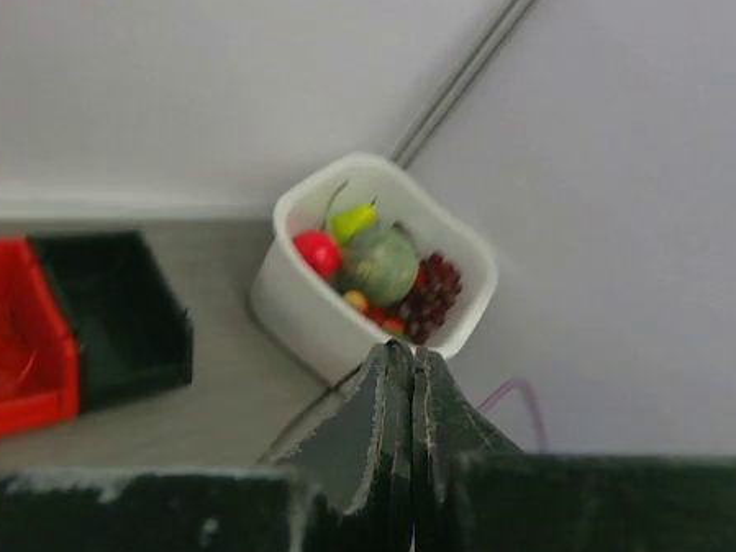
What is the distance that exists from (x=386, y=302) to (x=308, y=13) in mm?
389

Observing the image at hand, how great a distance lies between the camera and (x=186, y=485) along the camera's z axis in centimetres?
3.4

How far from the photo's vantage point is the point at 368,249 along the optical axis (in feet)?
2.969

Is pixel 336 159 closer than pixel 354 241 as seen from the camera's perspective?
No

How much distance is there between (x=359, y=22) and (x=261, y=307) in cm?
38.3

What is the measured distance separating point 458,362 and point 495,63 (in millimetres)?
474

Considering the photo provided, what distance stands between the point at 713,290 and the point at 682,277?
4.1 cm

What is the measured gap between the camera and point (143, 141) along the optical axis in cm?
81.1

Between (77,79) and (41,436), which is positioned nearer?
(41,436)

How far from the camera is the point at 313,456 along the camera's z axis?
0.084m

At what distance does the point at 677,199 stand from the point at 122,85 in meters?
0.674

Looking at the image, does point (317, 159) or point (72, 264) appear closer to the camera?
point (72, 264)

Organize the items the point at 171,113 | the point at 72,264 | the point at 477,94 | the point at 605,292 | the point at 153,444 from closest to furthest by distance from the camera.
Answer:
the point at 153,444, the point at 72,264, the point at 171,113, the point at 605,292, the point at 477,94

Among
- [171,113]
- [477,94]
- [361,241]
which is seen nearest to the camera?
[171,113]

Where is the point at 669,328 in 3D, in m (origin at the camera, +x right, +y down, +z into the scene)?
(0.389, 0.068, 0.797)

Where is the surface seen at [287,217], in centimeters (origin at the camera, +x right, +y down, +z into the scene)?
(-9.6, -7.2, 79.9)

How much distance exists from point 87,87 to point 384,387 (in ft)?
2.318

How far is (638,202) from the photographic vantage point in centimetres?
82.2

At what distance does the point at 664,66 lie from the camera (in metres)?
0.789

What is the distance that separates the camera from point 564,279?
0.904 m

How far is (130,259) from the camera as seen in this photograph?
0.747 metres

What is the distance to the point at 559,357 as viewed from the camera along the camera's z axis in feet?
3.000

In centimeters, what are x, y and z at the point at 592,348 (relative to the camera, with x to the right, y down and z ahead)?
(31.4, 10.1, 87.6)
